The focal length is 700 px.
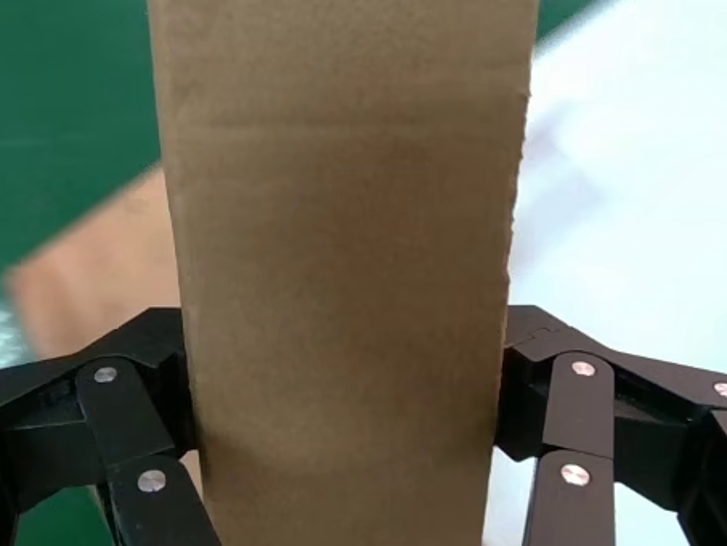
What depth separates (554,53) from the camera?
2.239 feet

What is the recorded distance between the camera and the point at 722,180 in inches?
25.97

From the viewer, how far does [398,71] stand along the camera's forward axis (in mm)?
105

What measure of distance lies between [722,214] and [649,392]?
60.1 cm

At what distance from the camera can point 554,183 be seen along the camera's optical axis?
677 mm

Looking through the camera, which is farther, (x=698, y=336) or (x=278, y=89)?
(x=698, y=336)

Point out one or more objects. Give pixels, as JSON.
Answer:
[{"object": "small box", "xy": [342, 235]}]

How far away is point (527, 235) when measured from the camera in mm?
679

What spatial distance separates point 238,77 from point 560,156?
615 millimetres

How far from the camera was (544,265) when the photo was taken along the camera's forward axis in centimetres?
67.6

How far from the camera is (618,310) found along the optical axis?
666 millimetres

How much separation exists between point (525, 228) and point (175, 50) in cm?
60.7

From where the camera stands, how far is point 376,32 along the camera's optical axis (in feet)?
0.34

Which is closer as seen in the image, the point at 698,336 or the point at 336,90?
the point at 336,90

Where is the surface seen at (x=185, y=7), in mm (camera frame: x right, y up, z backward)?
(-26, 38, -98)

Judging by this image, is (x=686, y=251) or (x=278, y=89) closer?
(x=278, y=89)

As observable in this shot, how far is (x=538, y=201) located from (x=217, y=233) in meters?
0.60

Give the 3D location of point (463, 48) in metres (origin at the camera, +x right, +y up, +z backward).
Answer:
(0.014, 0.033, -0.105)
